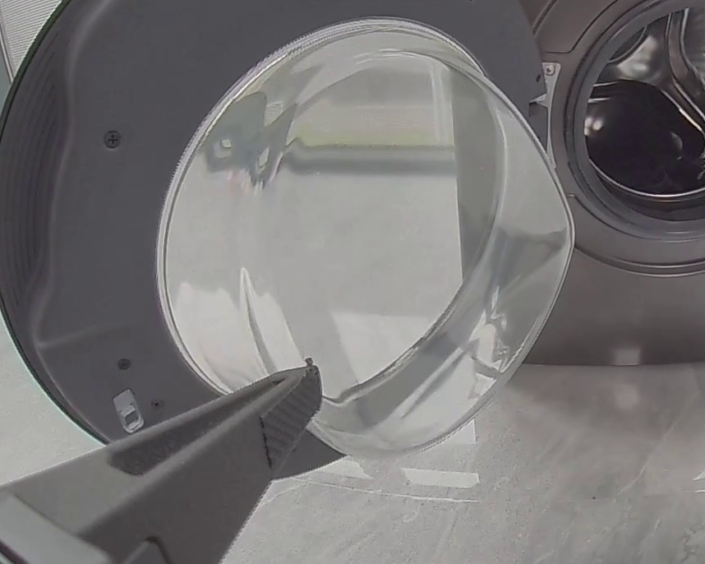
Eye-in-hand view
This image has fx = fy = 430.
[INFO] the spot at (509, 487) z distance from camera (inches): 23.1
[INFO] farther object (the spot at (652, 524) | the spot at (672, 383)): spot at (672, 383)
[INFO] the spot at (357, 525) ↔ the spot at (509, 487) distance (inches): 8.5
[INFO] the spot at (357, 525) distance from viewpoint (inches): 23.9
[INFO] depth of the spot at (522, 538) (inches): 20.9
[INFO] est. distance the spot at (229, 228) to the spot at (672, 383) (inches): 28.4
